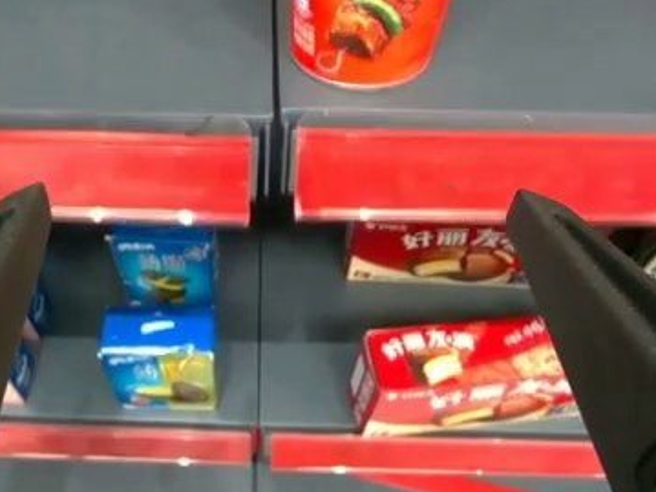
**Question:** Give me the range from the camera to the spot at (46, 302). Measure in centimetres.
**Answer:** The camera is 59 cm from the spot at (46, 302).

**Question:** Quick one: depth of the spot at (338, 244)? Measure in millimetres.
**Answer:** Depth: 696 mm.

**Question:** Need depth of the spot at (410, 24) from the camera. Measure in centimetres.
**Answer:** The spot at (410, 24) sits about 29 cm away.

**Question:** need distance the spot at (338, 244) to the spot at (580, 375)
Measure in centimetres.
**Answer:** Looks like 59 cm.

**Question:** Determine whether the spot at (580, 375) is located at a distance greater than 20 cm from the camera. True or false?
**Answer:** false

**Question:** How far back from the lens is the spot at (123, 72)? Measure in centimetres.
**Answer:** Around 30 cm.

